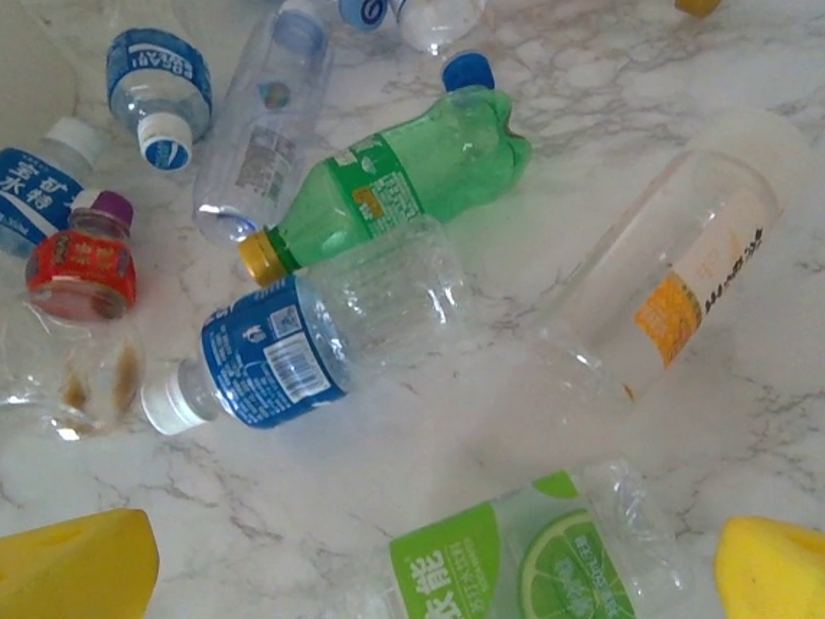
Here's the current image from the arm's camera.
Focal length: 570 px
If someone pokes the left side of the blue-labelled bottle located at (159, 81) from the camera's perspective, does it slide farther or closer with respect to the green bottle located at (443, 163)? closer
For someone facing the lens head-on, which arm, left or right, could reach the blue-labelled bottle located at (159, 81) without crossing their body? right
